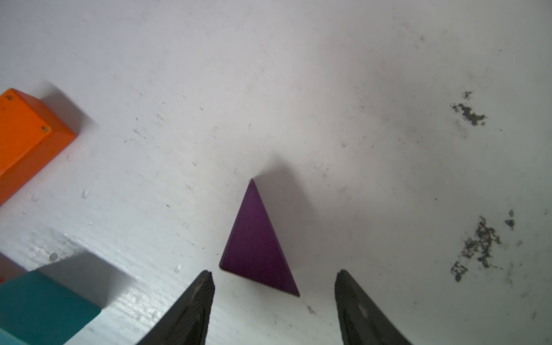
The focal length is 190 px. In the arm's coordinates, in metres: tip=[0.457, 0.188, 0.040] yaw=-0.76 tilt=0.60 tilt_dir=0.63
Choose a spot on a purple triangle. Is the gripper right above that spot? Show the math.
Purple triangle: at (256, 239)
Where the gripper would land: (270, 264)
Error right in the picture ≈ -0.009 m
Error up in the picture ≈ 0.020 m
Picture right, in the arm's axes = (cos(yaw), sin(yaw)) = (cos(-0.76), sin(-0.76)) = (0.725, -0.689)
Picture up, in the arm's axes = (-sin(yaw), cos(yaw)) = (0.689, 0.725)
Move = error right × picture right + error up × picture up = -0.009 × (0.725, -0.689) + 0.020 × (0.689, 0.725) = (0.007, 0.021) m
Target = tip + move = (0.457, 0.188) + (0.007, 0.021) = (0.464, 0.209) m
Length of the move = √(0.007² + 0.021²) = 0.022 m
Lined up (within 0.02 m)? 0.022 ≥ 0.02, so no
